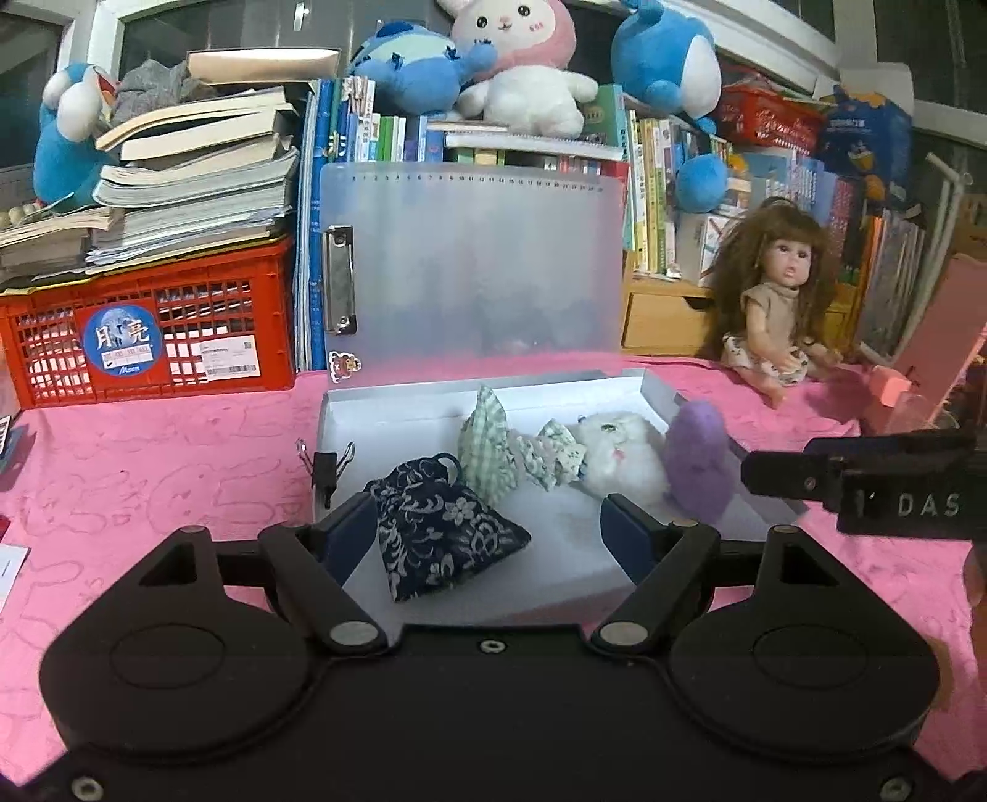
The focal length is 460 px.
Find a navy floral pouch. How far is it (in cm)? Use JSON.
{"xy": [441, 525], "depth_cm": 23.4}
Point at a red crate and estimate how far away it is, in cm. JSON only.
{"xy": [154, 333], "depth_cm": 36.4}
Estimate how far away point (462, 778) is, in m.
0.035
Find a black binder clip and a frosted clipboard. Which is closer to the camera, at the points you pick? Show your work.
Black binder clip: at (326, 465), depth ~ 26.9 cm
Frosted clipboard: at (475, 264), depth ~ 44.8 cm
Compare the depths: 26.9 < 44.8
Closer to the camera: black binder clip
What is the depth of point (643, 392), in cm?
43.4
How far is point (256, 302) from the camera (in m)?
0.383
